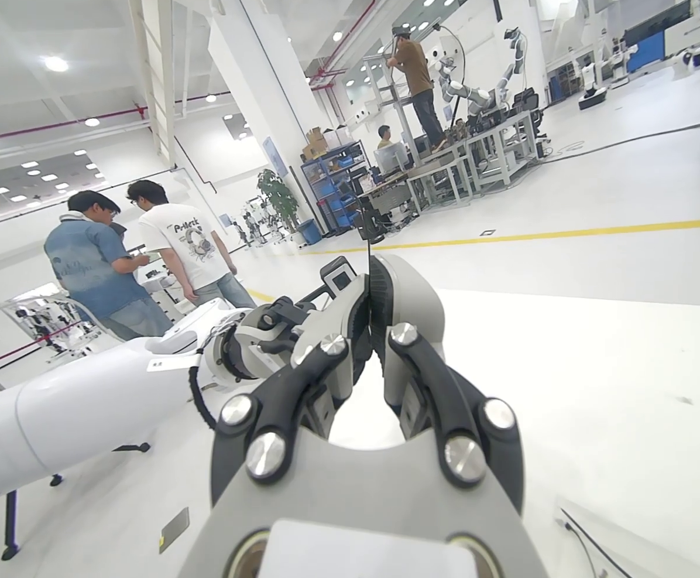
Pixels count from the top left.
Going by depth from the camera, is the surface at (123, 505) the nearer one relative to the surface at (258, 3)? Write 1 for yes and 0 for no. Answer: 1
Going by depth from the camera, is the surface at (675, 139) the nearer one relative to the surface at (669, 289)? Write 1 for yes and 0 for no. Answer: 0
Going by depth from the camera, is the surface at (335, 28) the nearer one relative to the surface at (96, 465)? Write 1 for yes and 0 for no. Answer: 0
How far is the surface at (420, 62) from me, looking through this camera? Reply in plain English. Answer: It's 3.21 m away.
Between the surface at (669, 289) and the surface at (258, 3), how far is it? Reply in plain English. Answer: Roughly 6.35 m in a straight line.
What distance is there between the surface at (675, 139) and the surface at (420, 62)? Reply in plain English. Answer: approx 2.95 m
